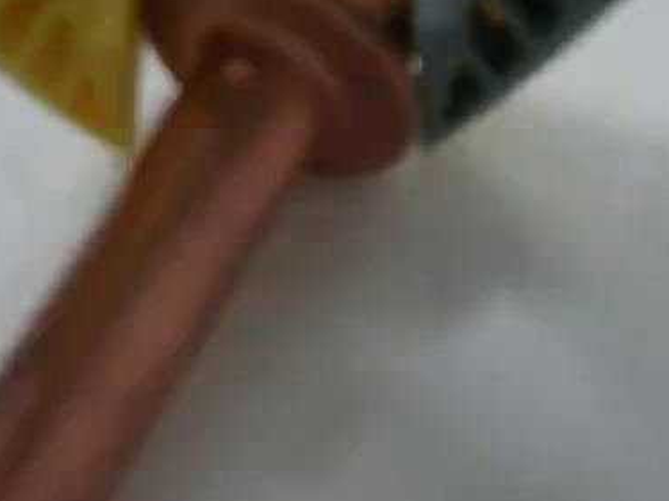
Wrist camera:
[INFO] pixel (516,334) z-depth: 13.6 cm
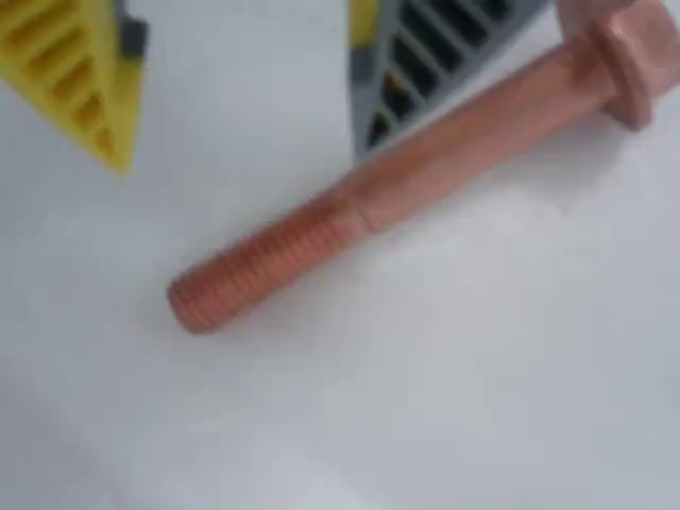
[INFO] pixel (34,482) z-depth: 16.4 cm
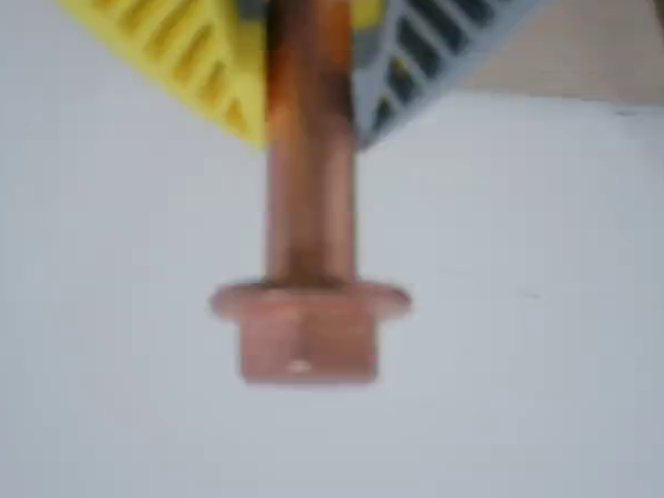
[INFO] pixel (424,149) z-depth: 41.6 cm
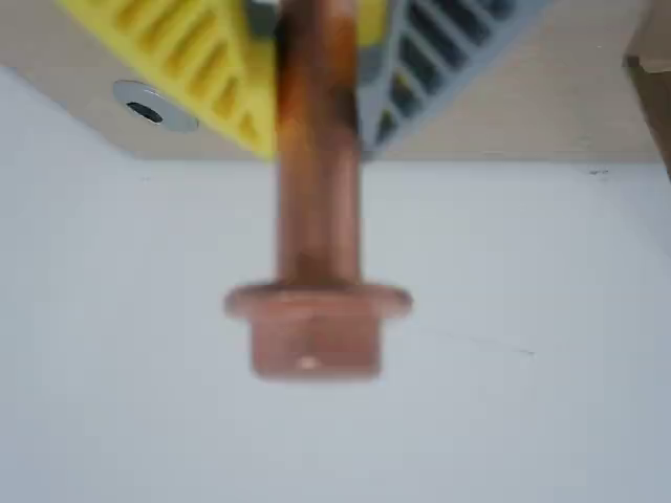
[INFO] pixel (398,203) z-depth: 40.3 cm
